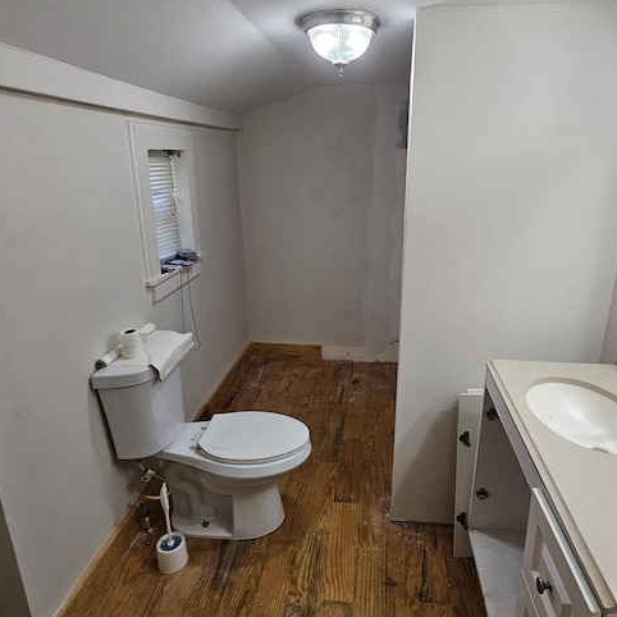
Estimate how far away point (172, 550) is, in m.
1.749
